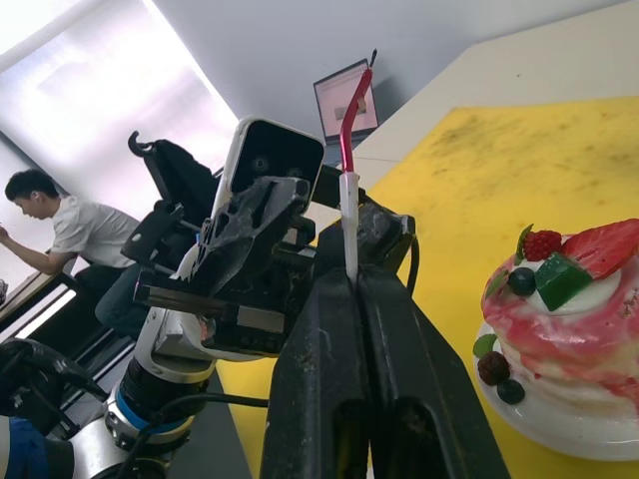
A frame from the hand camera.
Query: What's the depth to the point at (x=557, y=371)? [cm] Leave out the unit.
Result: 17.9
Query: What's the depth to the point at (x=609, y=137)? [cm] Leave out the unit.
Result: 36.0
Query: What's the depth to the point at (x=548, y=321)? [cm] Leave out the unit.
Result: 17.8
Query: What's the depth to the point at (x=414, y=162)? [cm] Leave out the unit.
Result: 57.6
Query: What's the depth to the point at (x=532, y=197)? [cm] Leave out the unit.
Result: 36.3
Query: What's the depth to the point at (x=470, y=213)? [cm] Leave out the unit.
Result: 40.3
